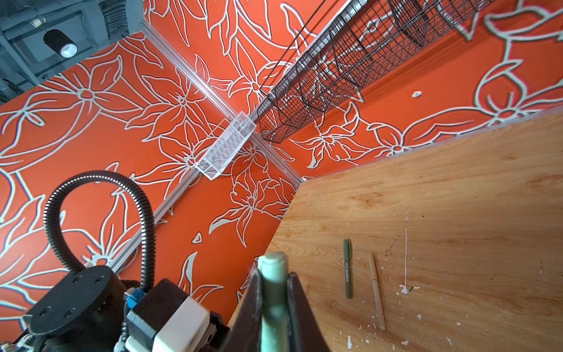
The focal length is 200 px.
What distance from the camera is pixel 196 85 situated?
886mm

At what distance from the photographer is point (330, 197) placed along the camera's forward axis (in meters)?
0.733

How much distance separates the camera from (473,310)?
282mm

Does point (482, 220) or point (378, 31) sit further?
point (378, 31)

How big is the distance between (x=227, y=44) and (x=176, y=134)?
14.96 inches

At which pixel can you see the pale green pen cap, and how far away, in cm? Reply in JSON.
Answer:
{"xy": [273, 265], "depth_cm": 8.8}

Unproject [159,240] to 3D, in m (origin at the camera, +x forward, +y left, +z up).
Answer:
(0.693, 0.407, -0.229)

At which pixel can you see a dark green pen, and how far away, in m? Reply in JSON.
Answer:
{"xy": [347, 267], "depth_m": 0.473}

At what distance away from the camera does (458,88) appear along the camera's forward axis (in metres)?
0.444

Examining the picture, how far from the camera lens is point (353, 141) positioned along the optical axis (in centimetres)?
69.7

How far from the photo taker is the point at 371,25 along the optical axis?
0.430 meters

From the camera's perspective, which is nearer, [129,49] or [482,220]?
[482,220]

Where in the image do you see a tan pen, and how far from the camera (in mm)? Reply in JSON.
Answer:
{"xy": [376, 292], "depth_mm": 387}

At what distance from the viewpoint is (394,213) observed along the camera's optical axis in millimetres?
483

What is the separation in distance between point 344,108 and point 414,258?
0.427 metres

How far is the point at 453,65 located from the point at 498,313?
428 mm

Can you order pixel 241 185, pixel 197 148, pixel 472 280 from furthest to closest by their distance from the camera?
pixel 241 185
pixel 197 148
pixel 472 280

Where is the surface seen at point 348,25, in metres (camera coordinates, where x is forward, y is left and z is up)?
(0.440, -0.165, 0.304)

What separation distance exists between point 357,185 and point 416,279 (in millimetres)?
329

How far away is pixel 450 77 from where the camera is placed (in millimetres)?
437
